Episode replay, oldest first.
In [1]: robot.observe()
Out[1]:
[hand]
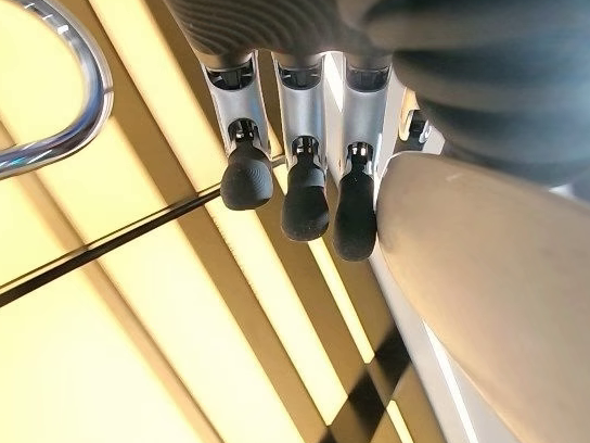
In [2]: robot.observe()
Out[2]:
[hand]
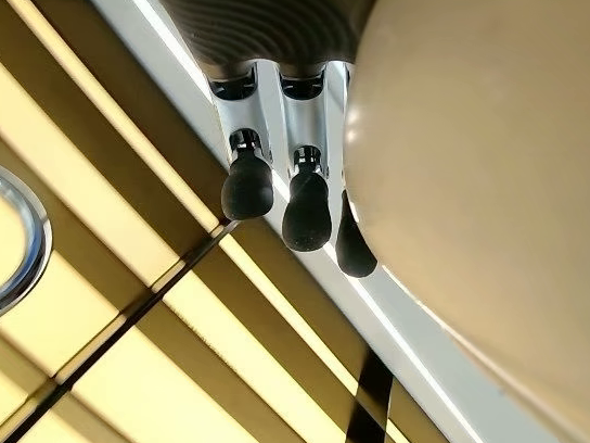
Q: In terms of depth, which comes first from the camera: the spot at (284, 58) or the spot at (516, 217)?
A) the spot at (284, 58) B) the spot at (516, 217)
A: B
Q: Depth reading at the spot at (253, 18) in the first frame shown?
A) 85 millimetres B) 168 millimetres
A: A
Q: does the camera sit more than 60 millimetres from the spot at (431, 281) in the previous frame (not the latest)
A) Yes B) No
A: A
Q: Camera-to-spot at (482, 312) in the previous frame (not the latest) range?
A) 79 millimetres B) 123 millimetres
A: A
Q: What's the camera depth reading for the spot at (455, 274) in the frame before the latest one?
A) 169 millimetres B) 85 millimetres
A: B
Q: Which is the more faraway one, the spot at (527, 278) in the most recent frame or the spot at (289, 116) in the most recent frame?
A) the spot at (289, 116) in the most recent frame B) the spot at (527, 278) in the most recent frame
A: A
